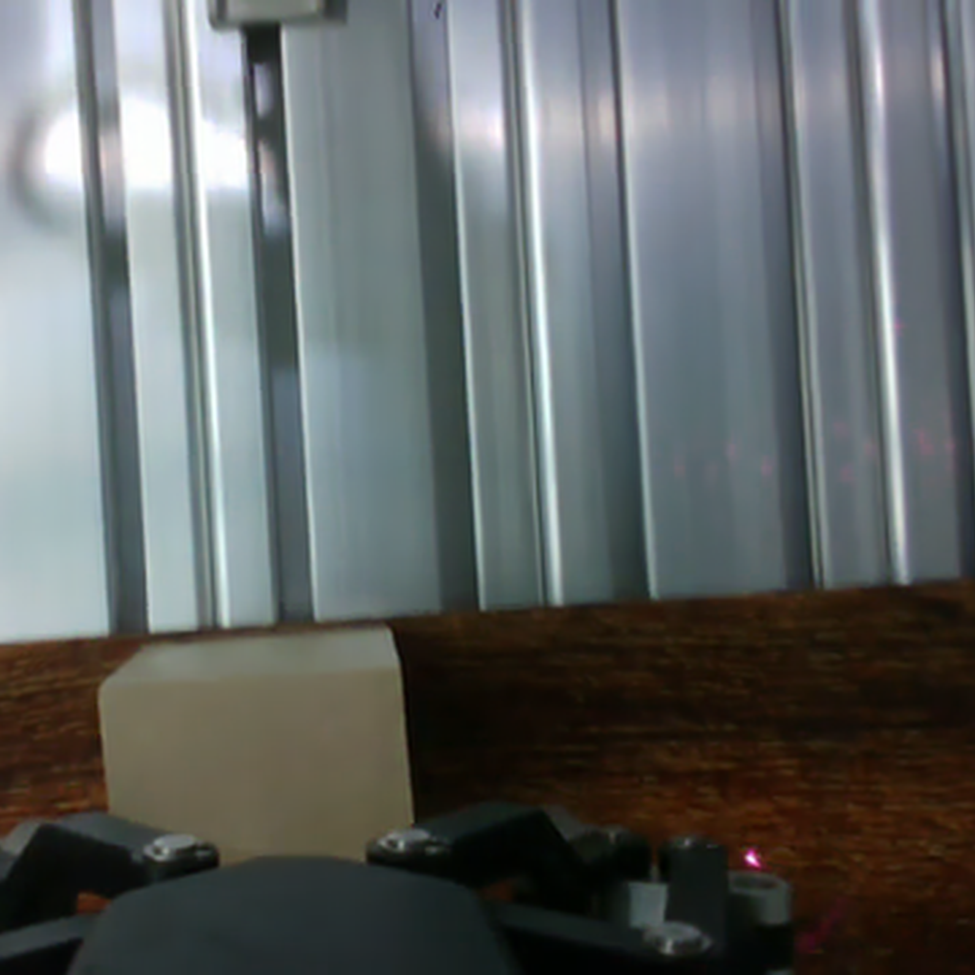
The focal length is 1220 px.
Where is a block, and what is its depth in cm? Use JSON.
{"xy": [255, 735], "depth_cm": 23.0}
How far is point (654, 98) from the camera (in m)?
0.291
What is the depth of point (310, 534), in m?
0.293
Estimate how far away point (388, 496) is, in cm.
29.3
